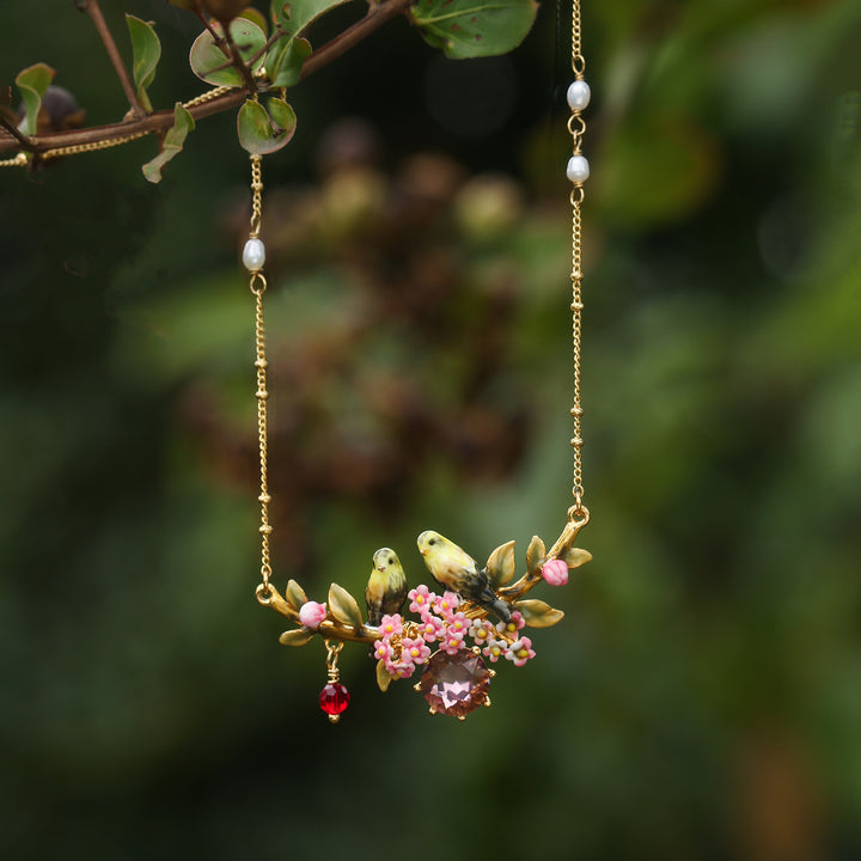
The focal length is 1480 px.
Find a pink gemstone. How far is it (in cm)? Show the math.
Pixel: (455, 683)
Edge pixels: (420, 689), (489, 676)
Size in pixels = √((489 − 420)² + (689 − 676)²) = 70 px
True size ≈ 1.1 cm
Distance from the camera = focal length × true size ÷ size in pixels = 1480 × 1.1 ÷ 70 = 23.3 cm
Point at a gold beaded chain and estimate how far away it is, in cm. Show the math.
Pixel: (261, 373)
Edge pixels: (254, 158), (268, 603)
Size in pixels = √((268 − 254)² + (603 − 158)²) = 445 px
True size ≈ 7.3 cm
Distance from the camera = focal length × true size ÷ size in pixels = 1480 × 7.3 ÷ 445 = 24.3 cm
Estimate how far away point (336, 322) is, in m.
0.315
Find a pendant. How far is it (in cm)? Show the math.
Pixel: (437, 617)
Edge pixels: (284, 643), (590, 557)
Size in pixels = √((590 − 284)² + (643 − 557)²) = 318 px
True size ≈ 5.0 cm
Distance from the camera = focal length × true size ÷ size in pixels = 1480 × 5.0 ÷ 318 = 23.3 cm
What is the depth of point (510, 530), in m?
0.319
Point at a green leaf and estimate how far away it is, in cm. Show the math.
Pixel: (144, 56)
Edge pixels: (139, 18), (147, 110)
Size in pixels = √((147 − 139)² + (110 − 18)²) = 92 px
True size ≈ 1.4 cm
Distance from the camera = focal length × true size ÷ size in pixels = 1480 × 1.4 ÷ 92 = 22.5 cm
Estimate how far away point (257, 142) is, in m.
0.218
